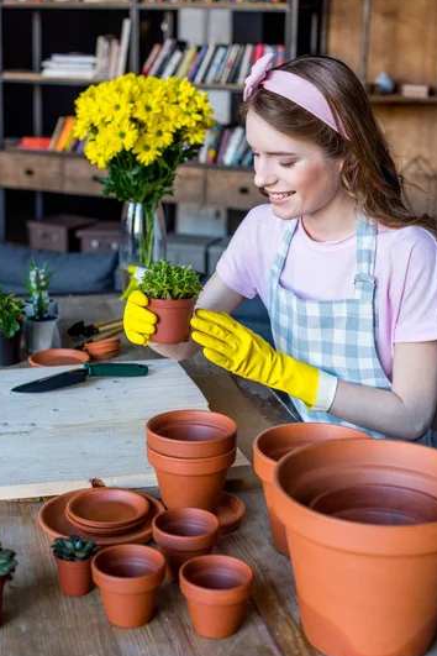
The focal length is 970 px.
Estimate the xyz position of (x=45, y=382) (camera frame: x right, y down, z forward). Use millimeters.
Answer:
(-289, 90, 1619)

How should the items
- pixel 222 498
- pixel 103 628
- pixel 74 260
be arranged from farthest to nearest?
1. pixel 74 260
2. pixel 222 498
3. pixel 103 628

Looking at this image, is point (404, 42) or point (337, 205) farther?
point (404, 42)

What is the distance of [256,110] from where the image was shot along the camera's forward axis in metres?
1.58

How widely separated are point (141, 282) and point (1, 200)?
470 centimetres

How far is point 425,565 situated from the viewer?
0.86m

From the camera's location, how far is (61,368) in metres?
1.72

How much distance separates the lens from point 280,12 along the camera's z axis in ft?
18.7

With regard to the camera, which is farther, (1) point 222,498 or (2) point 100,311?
(2) point 100,311

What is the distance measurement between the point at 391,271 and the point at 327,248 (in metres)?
0.13

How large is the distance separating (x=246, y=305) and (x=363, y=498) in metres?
2.23

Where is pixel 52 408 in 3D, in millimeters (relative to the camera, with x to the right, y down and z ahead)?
(-262, 126, 1534)

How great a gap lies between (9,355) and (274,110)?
72cm

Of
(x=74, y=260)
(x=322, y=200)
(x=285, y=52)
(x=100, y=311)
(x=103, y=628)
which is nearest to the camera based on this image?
(x=103, y=628)

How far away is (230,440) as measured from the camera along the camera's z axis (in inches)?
44.8

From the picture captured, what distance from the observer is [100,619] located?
101cm

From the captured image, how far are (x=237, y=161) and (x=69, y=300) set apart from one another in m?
3.08

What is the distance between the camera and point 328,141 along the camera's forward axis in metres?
1.59

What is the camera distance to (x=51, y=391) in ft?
5.32

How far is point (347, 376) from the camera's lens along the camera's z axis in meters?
1.71

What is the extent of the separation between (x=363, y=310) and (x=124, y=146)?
2.41ft

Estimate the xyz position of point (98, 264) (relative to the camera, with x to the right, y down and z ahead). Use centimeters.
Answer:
(-39, -20, 312)

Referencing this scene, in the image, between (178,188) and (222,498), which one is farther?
(178,188)
